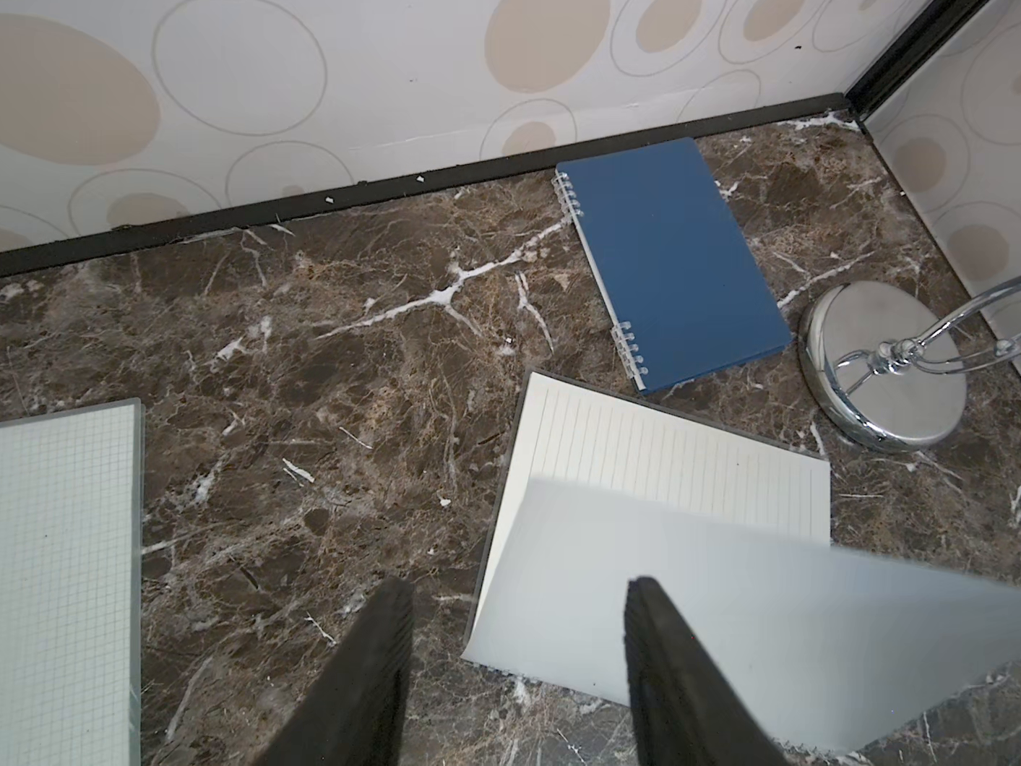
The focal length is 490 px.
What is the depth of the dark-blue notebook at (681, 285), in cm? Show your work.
Physical size ≈ 21.0 cm
Opposite edges: (629, 150), (715, 370)
Size in the image = √((715 - 629)² + (370 - 150)²) = 236 px
Distance from the camera = focal length × physical size / size in the image = 490 × 21.0 / 236 = 43.6 cm
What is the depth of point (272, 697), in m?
0.29
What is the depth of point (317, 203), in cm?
42.9
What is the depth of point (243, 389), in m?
0.35
